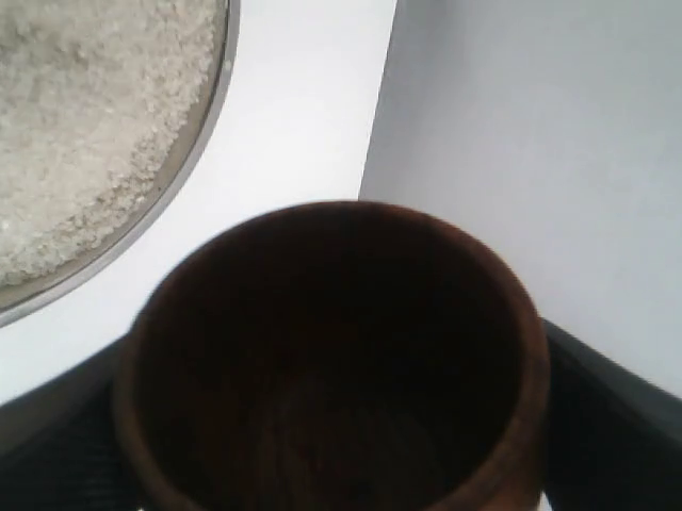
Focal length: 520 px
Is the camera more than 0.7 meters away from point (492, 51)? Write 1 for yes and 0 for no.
0
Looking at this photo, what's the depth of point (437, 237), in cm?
10.4 centimeters.
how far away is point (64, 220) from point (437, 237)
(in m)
0.165 meters.
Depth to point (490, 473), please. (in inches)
2.7 inches.
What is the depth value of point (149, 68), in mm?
212 millimeters.
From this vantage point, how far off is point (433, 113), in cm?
49.0 centimeters.
